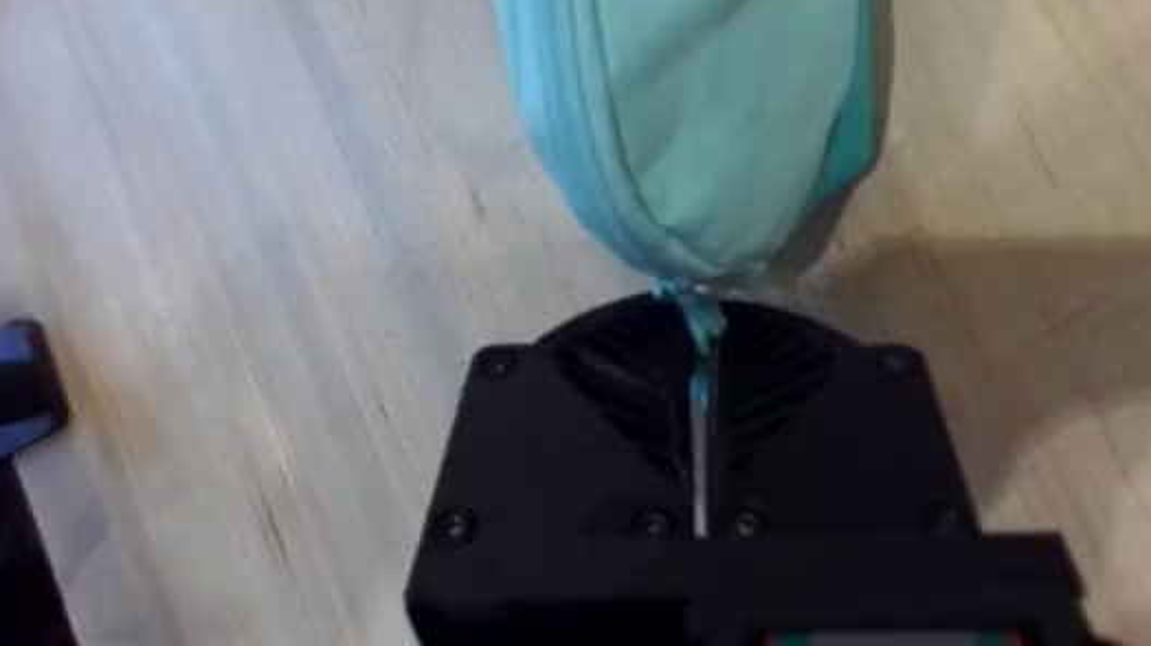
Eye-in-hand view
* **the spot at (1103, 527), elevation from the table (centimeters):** 0.0
